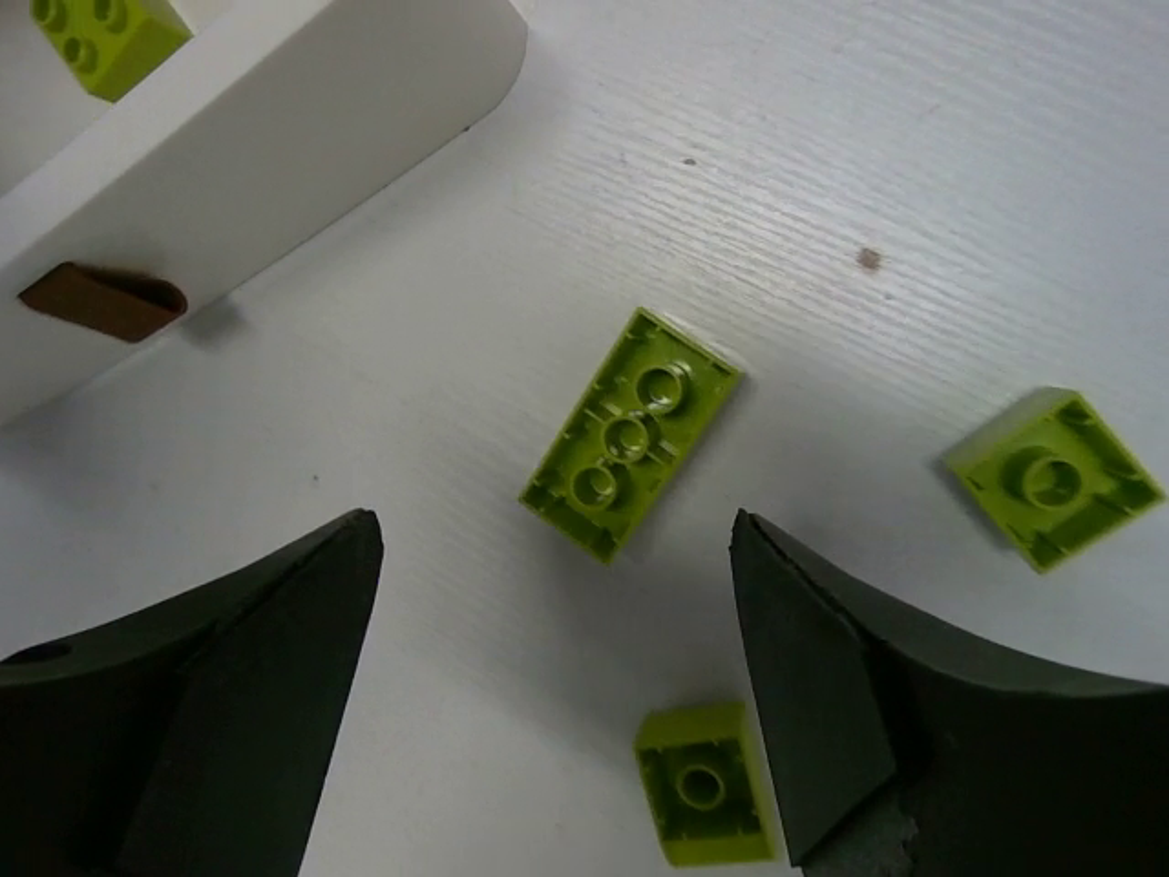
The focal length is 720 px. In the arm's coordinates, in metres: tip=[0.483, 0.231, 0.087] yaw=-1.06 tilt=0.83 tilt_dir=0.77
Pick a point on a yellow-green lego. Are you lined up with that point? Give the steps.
Yellow-green lego: pixel (112, 41)
Where the gripper would land if lowered vertically: (611, 493)
Error right in the picture ≈ -0.150 m
Error up in the picture ≈ 0.131 m
Picture right, in the arm's axes = (cos(yaw), sin(yaw)) = (cos(-1.06), sin(-1.06)) = (0.489, -0.872)
Picture up, in the arm's axes = (-sin(yaw), cos(yaw)) = (0.872, 0.489)
Move = error right * picture right + error up * picture up = -0.150 * (0.489, -0.872) + 0.131 * (0.872, 0.489) = (0.041, 0.195) m
Goal = tip + move = (0.483, 0.231) + (0.041, 0.195) = (0.524, 0.426) m
Distance to move = sqrt(0.041^2 + 0.195^2) = 0.199 m
Lined up (within 0.02 m)? 0.199 >= 0.02, so no
